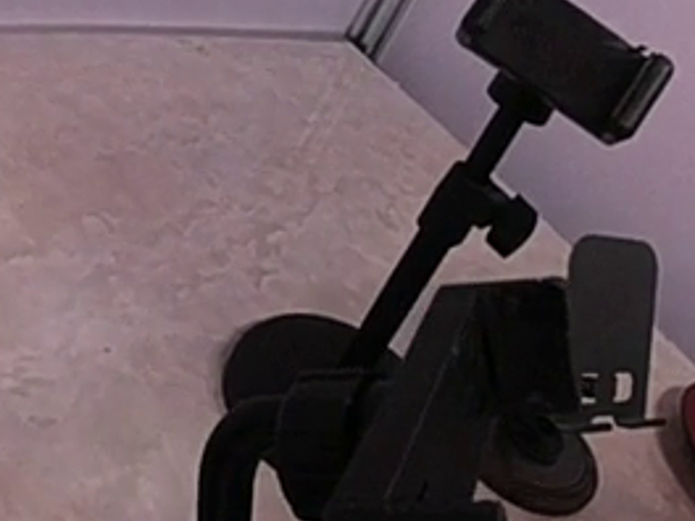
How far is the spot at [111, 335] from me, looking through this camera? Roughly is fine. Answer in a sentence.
In this image, the depth of the spot at [111, 335] is roughly 44cm.
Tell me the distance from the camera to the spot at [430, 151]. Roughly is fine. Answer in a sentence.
From the viewpoint of this photo, the spot at [430, 151] is 76cm away.
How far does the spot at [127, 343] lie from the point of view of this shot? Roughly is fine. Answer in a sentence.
The spot at [127, 343] sits 44cm from the camera.
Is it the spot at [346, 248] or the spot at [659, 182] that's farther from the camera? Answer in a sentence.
Of the spot at [346, 248] and the spot at [659, 182], the camera is farther from the spot at [659, 182].
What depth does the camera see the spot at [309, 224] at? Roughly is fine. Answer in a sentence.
The estimated depth of the spot at [309, 224] from the camera is 59cm.
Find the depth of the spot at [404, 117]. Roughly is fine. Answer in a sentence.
The z-distance from the camera to the spot at [404, 117] is 79cm.
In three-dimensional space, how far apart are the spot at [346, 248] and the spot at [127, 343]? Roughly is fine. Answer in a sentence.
The distance of the spot at [346, 248] from the spot at [127, 343] is about 19cm.
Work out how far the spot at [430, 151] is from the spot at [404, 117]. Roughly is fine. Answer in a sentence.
Taking depth into account, the spot at [430, 151] and the spot at [404, 117] are 5cm apart.
